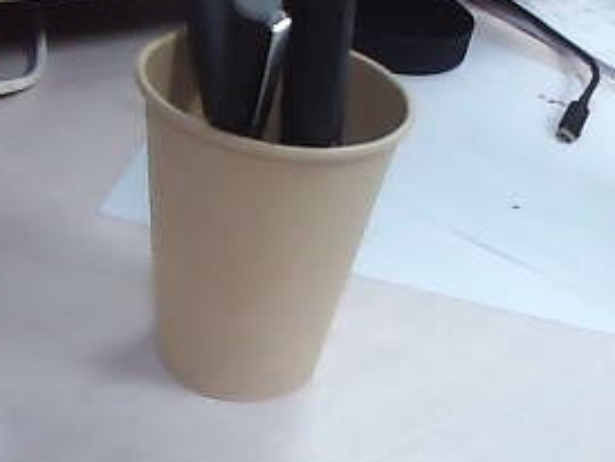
Prompt: What's the depth to the spot at <68, 335>?
Response: 321 millimeters

Prompt: How far is the spot at <331, 63> located from the spot at <126, 250>?
Response: 138 millimeters

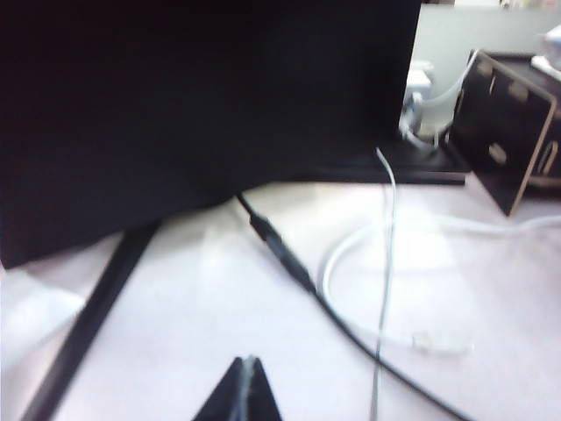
Prompt: What's the depth to the spot at <101, 62>?
Response: 227 millimeters

Prompt: How far is the spot at <101, 62> located from the spot at <387, 53>?
Response: 240 millimeters

